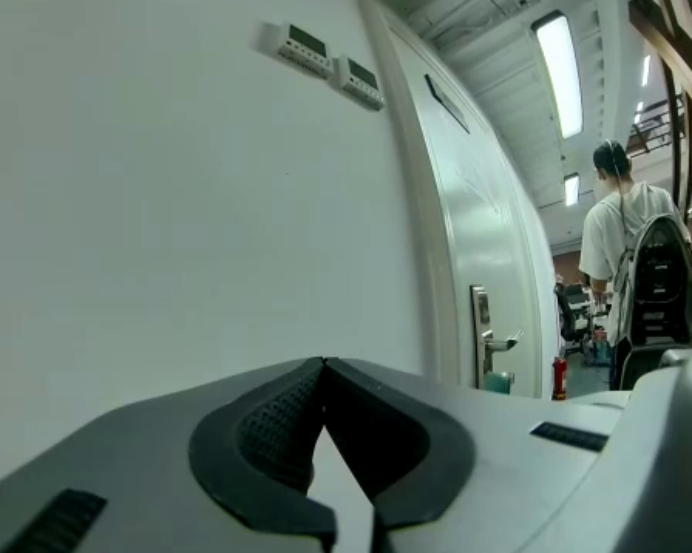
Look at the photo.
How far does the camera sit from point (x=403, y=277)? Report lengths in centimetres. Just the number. 30.6
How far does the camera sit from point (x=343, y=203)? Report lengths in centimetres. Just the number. 25.2
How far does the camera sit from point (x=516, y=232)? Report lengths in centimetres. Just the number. 103.3
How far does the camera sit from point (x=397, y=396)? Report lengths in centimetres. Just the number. 7.9
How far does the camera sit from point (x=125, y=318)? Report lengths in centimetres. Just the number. 11.1
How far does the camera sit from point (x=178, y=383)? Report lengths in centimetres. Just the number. 12.7
